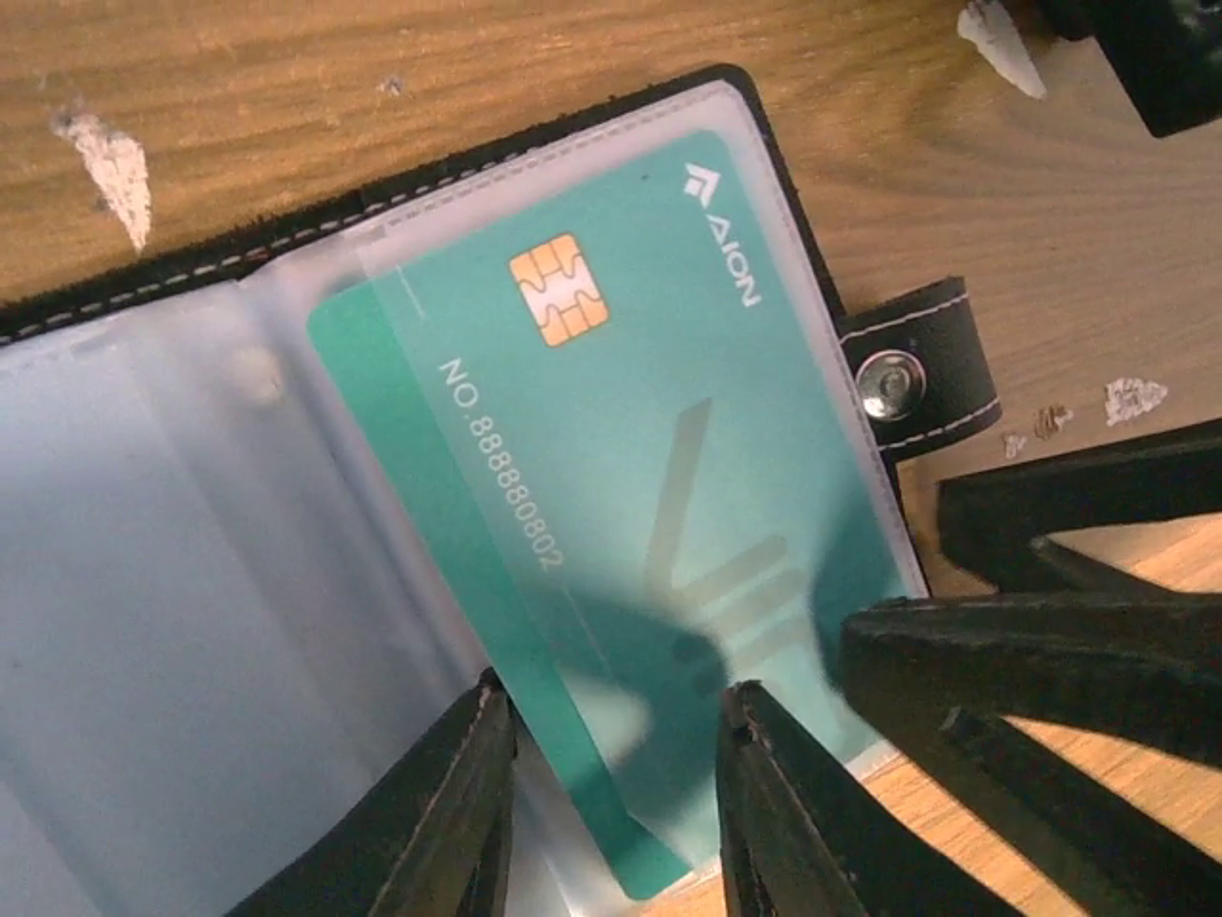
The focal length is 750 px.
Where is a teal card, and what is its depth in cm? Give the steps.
Pixel: (583, 386)
Opposite edges: (512, 216), (786, 705)
Size in pixels = √((786 − 512)² + (705 − 216)²) = 561 px
Actual size ≈ 7.2 cm
Depth = focal length × actual size ÷ size in pixels = 750 × 7.2 ÷ 561 = 9.6 cm
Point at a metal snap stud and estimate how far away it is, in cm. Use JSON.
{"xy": [888, 377], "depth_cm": 10.5}
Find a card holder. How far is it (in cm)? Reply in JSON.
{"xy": [264, 564], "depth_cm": 8.7}
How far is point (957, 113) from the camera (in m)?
0.125
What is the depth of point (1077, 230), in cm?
13.7
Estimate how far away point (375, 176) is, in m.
0.092
